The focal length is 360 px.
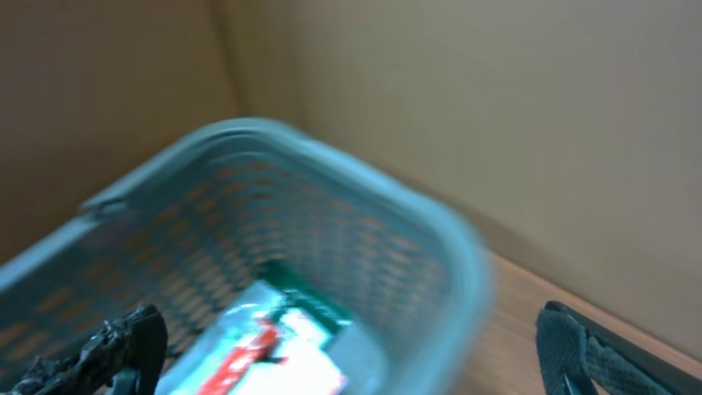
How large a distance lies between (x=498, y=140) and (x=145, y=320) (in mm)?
455

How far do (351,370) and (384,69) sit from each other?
39.9cm

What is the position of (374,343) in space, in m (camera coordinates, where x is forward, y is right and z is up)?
(0.454, 0.028, -0.186)

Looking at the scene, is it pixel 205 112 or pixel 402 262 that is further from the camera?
pixel 205 112

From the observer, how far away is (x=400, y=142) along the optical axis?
1.872 ft

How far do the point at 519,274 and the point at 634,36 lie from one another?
365 mm

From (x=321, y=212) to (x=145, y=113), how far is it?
243 mm

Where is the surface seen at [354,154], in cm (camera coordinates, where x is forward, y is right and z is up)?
(67.3, 0.5, 8.3)

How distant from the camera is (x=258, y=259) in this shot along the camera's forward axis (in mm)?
471

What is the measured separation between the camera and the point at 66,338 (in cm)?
30.3

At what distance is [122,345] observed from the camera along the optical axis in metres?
0.074

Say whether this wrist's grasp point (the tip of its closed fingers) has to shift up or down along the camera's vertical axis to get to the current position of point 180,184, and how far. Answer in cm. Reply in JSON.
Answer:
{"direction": "up", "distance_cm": 4.6}

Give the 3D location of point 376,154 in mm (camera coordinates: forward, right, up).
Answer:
(629, 43, 78)

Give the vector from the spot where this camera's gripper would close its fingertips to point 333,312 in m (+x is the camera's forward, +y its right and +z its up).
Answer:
(0.378, -0.023, -0.118)

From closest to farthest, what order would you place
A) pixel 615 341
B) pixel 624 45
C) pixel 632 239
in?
pixel 615 341, pixel 624 45, pixel 632 239

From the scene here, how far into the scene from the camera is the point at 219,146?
0.333 m

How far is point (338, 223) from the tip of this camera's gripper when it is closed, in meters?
0.258

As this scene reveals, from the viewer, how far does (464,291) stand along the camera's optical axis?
24.2 centimetres

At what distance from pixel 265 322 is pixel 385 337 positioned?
0.152 m

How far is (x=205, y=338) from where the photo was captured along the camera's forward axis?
446 millimetres

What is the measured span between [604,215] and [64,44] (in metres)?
0.603

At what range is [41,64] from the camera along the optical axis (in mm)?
317

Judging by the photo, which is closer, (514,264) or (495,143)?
(495,143)

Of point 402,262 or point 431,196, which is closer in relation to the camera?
point 402,262

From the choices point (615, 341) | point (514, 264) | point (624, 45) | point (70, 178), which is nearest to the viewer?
point (615, 341)

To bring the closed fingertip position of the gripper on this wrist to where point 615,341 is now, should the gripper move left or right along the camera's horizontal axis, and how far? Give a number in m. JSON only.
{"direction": "right", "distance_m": 0.054}

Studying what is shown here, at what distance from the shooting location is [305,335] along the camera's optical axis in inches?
17.87
